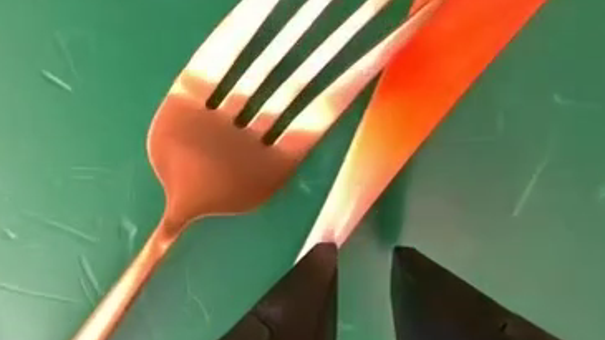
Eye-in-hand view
Prompt: depth of the orange-red-handled fork seen at (x=224, y=156)
Answer in a sentence.
Response: The distance between the lens and the orange-red-handled fork seen at (x=224, y=156) is 10.1 centimeters.

Prompt: What depth would a depth sensor at the camera report for pixel (x=198, y=184)? Answer in a sentence.
Response: The depth of pixel (x=198, y=184) is 10.4 centimeters.

Prompt: If you measured straight from the orange-red-handled fork seen at (x=224, y=156) to pixel (x=529, y=218) with a ruler, what would you get? Answer in a sentence.
Response: A string stretched from the orange-red-handled fork seen at (x=224, y=156) to pixel (x=529, y=218) would measure 6.2 centimeters.

Prompt: How far does pixel (x=363, y=261) lie from the point of view of this shot? Answer in a sentence.
Response: From where the picture was taken, pixel (x=363, y=261) is about 11.3 centimeters away.

